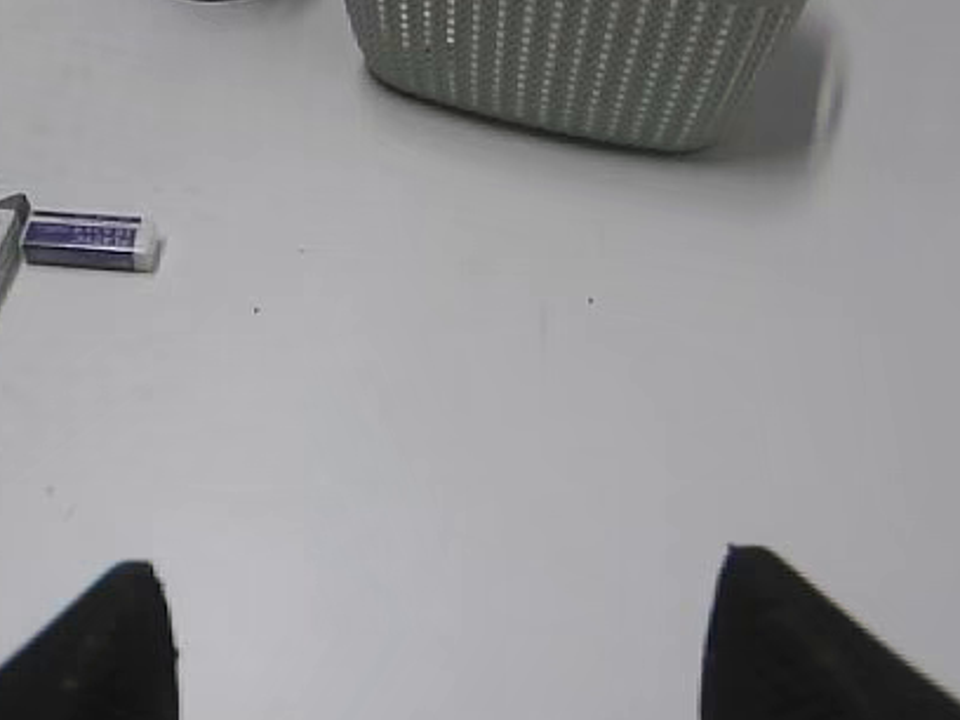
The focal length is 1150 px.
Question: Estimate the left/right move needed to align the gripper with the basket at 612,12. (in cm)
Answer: right: 7.1 cm

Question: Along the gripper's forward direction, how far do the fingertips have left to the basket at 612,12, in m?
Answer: approx. 0.372 m

